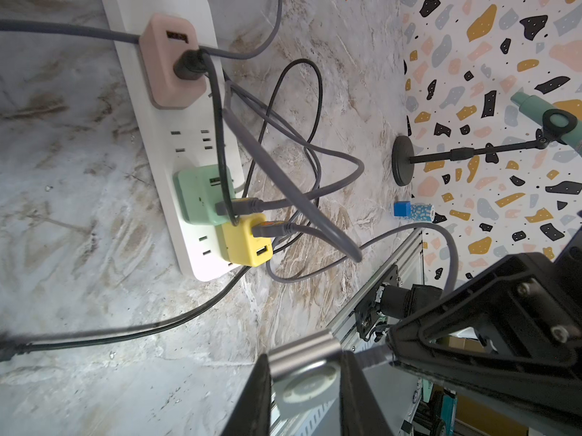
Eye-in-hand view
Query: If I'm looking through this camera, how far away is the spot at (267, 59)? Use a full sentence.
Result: The distance from the camera to the spot at (267, 59) is 12.0 inches.
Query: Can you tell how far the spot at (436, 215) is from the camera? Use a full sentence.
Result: From where the picture was taken, the spot at (436, 215) is about 28.4 inches away.
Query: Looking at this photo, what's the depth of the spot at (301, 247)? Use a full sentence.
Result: From the lens, the spot at (301, 247) is about 14.2 inches away.
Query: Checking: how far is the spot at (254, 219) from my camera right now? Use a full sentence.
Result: Seen from the camera, the spot at (254, 219) lies at a depth of 7.9 inches.
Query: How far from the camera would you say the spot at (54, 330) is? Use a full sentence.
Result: The z-distance from the camera to the spot at (54, 330) is 7.0 inches.
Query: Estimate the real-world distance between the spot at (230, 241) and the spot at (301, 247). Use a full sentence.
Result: The 3D distance between the spot at (230, 241) and the spot at (301, 247) comes to 6.4 inches.
